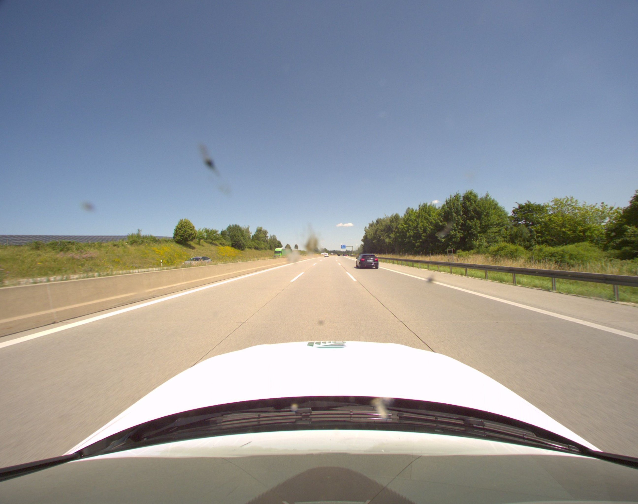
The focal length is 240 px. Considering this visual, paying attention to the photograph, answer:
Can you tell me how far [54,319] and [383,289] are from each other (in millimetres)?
9599

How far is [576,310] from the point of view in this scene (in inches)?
240

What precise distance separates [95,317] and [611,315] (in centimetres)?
1243

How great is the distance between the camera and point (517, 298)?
757 centimetres

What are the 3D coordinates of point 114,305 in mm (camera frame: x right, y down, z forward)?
(-6052, 1575, 6899)

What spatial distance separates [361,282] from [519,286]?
677cm

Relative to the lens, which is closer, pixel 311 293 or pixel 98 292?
pixel 98 292

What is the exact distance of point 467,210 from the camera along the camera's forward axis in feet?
132

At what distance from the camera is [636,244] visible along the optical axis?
21.3 meters

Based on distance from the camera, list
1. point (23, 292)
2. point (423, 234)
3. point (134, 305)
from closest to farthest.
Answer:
point (23, 292)
point (134, 305)
point (423, 234)

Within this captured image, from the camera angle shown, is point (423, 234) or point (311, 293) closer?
point (311, 293)

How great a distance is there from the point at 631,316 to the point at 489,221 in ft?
134

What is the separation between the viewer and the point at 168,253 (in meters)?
48.7

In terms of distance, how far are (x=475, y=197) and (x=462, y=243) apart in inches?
307

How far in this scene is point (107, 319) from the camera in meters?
5.69

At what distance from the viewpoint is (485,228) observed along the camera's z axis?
3809cm

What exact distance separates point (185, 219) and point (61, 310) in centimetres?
6285

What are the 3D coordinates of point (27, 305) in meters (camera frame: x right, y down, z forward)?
(-6.20, 1.13, 5.01)

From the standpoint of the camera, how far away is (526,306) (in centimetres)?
651

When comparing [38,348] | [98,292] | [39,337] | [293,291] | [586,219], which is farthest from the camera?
[586,219]

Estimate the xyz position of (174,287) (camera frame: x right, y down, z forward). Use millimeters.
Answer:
(-6027, 1492, 9673)

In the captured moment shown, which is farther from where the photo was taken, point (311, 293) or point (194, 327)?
point (311, 293)

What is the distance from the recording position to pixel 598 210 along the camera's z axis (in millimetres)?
34354
